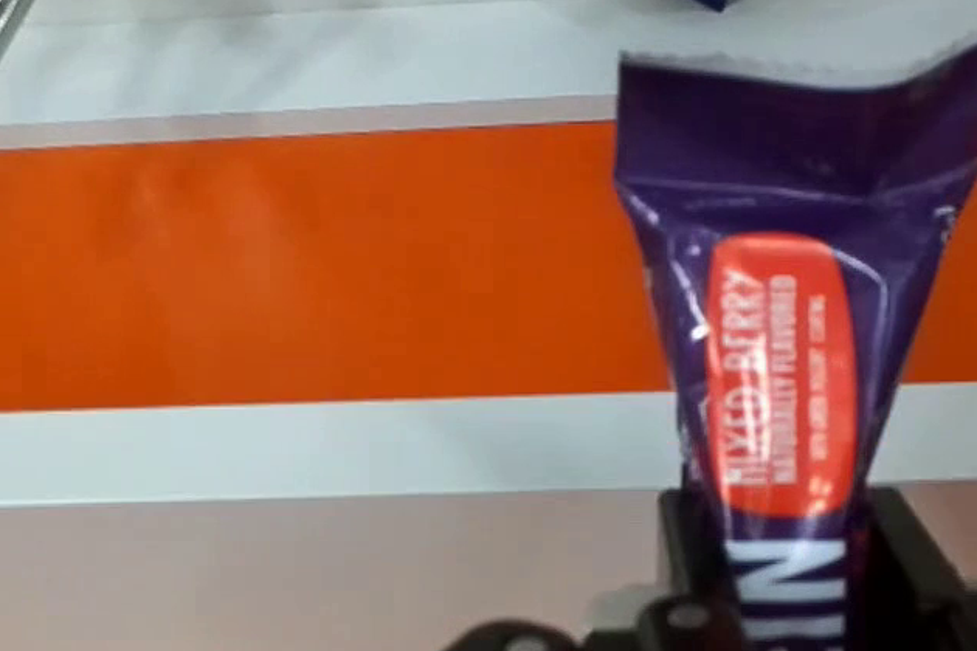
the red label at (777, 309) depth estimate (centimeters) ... 15.0
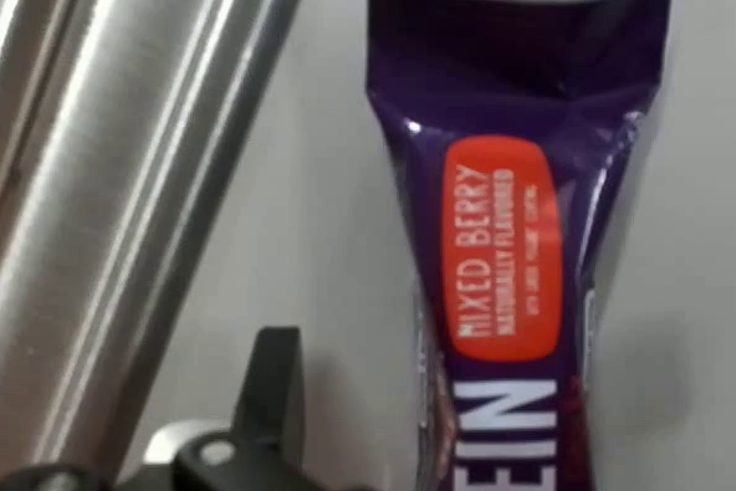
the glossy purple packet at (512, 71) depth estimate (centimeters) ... 14.6
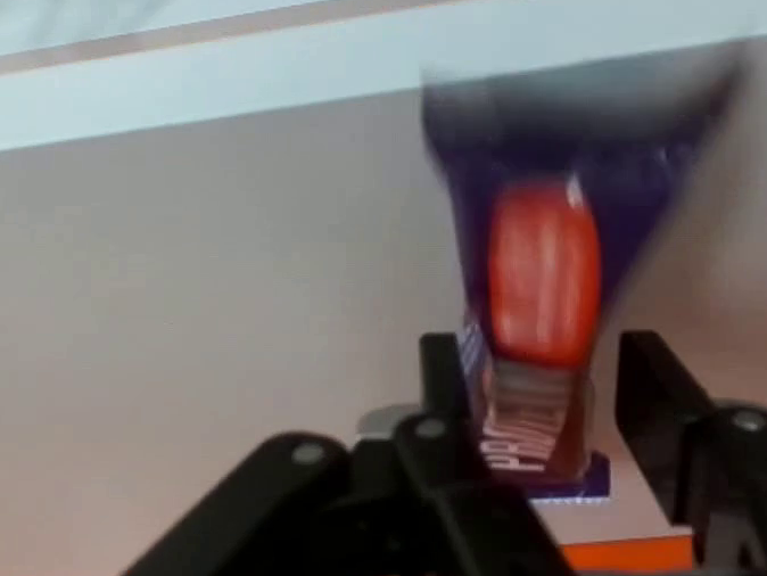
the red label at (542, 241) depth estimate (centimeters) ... 14.8
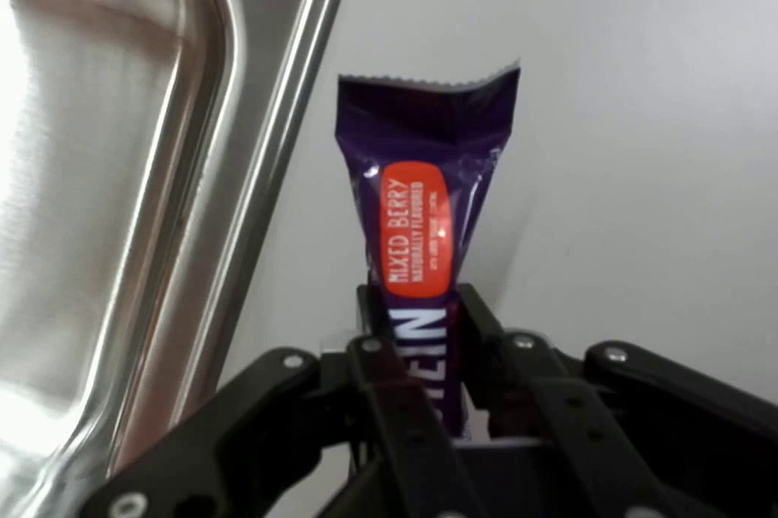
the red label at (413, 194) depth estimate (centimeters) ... 14.8
